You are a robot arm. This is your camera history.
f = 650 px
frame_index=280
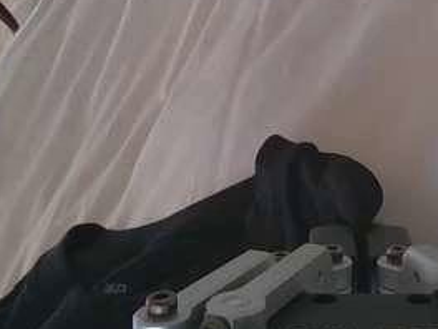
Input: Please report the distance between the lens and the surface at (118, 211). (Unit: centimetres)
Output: 41.6cm
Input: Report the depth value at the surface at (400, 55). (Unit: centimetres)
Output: 28.8cm
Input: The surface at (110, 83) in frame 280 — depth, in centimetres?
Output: 56.0cm
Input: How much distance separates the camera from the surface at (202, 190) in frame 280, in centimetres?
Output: 34.5cm
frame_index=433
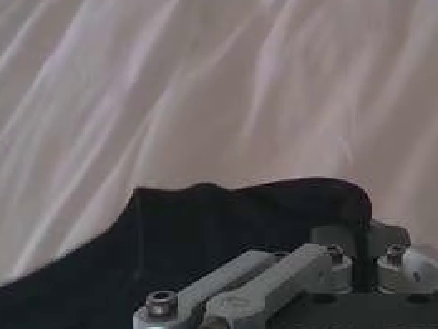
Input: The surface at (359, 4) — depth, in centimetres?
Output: 52.9cm
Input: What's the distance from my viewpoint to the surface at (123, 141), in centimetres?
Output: 56.2cm
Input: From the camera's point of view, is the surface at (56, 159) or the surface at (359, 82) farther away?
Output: The surface at (56, 159)
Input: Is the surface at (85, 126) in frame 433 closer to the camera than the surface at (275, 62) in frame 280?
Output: No
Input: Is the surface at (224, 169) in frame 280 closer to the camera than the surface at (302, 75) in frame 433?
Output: Yes
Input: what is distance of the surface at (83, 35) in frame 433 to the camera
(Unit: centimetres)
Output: 76.9cm
